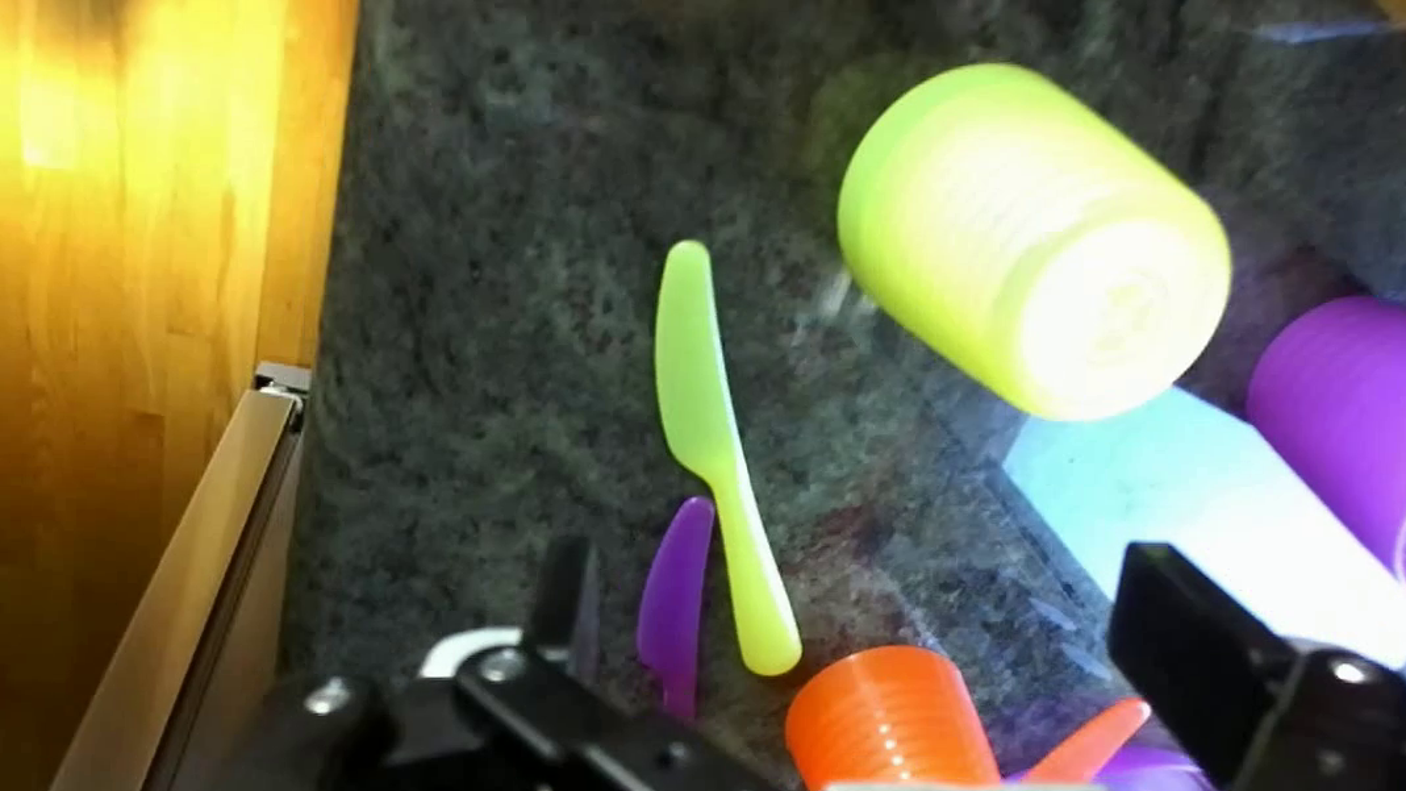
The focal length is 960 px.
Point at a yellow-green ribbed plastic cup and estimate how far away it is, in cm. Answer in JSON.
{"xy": [1034, 245], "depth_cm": 20.6}
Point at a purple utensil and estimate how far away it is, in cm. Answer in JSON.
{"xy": [671, 600], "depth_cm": 34.5}
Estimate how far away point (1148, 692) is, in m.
0.148
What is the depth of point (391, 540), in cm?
31.7
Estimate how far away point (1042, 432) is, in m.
0.331
